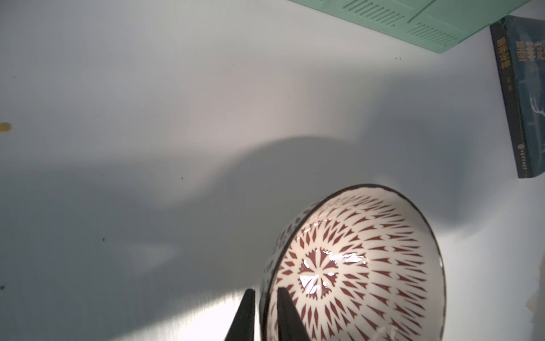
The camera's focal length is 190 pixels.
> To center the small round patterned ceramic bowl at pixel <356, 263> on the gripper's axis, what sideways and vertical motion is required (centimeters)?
Move 6.4 cm to the right and 2.1 cm down.
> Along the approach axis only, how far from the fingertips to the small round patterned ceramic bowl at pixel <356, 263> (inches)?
Looks like 1.3 in.
